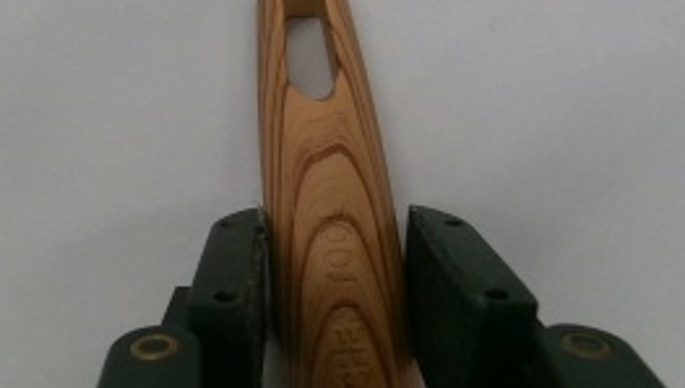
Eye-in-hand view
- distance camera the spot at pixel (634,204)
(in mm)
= 115
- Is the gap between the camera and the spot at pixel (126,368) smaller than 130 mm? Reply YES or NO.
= YES.
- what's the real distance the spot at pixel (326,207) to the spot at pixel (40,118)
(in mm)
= 64
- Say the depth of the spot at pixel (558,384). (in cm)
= 6.3
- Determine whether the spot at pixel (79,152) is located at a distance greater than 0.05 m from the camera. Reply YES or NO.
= YES.
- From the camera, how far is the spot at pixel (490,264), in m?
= 0.077
